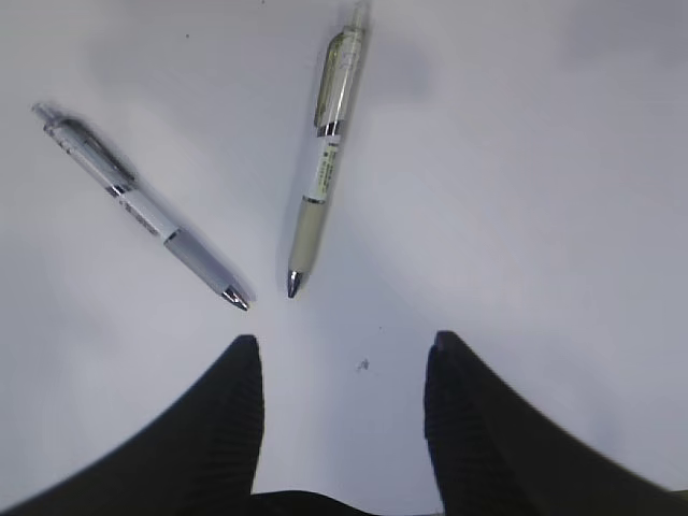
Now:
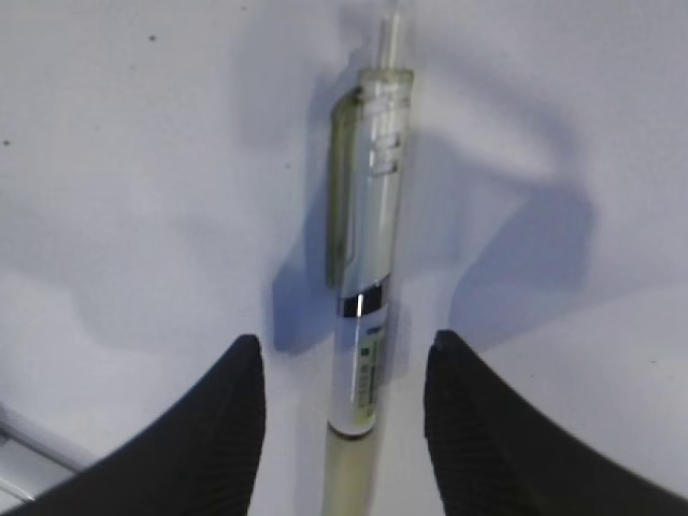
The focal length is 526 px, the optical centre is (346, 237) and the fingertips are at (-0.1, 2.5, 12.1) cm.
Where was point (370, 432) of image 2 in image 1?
[323, 201]
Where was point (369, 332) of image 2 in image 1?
[329, 144]
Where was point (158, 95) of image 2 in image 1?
out of view
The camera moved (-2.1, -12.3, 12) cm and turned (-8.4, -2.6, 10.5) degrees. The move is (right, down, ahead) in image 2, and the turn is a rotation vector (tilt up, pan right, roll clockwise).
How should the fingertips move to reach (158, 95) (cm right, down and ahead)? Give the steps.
Same point in image 1: out of view, so can't triangulate
Depth ≈ 11.0 cm
Right of the camera = (x - centre x) × depth / focal length = (158 - 346) × 11.0 / 526 = -3.9 cm
Down from the camera = (y - centre y) × depth / focal length = (95 - 237) × 11.0 / 526 = -3.0 cm
From the fingertips = (right, down, depth) - fingertips = (-3.9, -3.0, 11.0) - (-0.1, 2.5, 12.1) = (-3.8, -5.5, -1.1) cm
Would the fingertips close on that exact spot? no
